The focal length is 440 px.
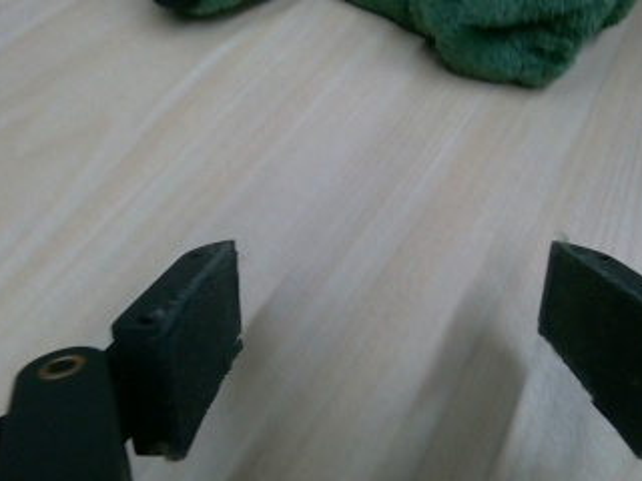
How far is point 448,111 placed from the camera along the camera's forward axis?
0.474 feet

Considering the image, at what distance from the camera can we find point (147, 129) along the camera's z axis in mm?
143

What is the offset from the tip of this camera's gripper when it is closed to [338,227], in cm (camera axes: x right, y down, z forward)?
(-1.3, -1.1, 1.3)

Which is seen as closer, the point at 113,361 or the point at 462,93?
the point at 113,361

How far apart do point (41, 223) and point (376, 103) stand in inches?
4.24

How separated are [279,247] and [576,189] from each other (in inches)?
3.65

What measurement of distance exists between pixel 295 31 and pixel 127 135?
7.2 cm

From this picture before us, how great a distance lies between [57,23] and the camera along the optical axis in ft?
0.545

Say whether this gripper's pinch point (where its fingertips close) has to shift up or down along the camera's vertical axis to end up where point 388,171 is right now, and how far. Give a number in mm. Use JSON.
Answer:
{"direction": "up", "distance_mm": 29}

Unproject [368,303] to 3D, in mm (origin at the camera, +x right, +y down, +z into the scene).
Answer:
(13, 17, 115)

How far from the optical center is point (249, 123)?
0.143 meters

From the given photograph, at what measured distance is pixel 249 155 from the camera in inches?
5.42

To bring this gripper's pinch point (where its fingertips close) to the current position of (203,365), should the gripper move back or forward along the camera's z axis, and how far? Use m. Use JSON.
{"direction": "back", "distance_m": 0.036}

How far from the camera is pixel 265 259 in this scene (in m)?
0.122

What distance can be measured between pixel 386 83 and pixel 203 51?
66mm

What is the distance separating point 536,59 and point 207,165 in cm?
11.2

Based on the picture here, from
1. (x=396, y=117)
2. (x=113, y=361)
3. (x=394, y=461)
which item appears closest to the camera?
(x=113, y=361)

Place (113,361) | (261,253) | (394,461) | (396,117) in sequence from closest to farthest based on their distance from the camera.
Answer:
1. (113,361)
2. (394,461)
3. (261,253)
4. (396,117)

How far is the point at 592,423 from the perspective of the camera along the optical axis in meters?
0.100

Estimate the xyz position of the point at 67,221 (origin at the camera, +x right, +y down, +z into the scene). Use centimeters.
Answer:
(-7.2, -0.5, 12.8)

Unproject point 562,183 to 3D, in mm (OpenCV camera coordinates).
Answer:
(76, -18, 131)

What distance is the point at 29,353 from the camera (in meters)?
0.112

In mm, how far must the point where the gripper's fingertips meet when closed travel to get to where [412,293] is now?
10

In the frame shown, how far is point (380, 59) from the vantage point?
6.12 inches

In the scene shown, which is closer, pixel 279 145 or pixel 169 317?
pixel 169 317
